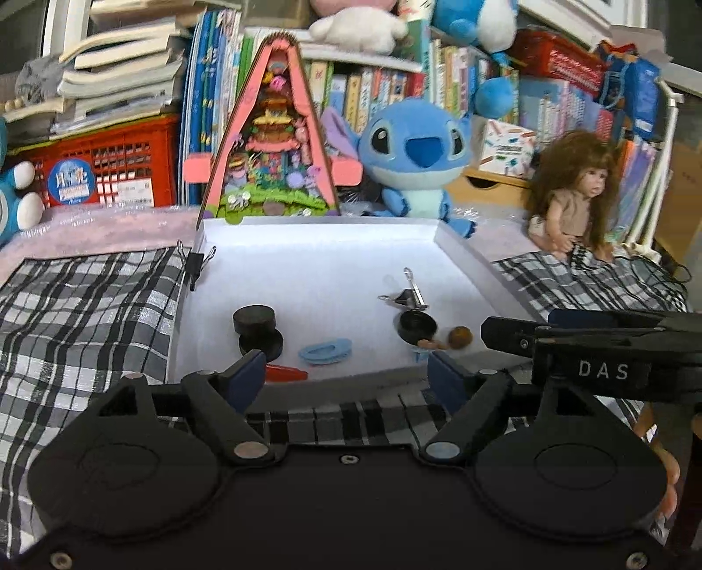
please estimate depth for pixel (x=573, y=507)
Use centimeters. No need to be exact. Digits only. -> 3
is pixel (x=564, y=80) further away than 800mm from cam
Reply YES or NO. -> NO
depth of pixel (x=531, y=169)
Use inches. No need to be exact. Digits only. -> 21
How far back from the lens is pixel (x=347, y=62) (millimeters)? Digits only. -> 427
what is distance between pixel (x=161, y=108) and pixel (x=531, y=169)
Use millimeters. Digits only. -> 629
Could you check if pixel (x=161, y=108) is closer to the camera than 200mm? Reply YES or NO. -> NO
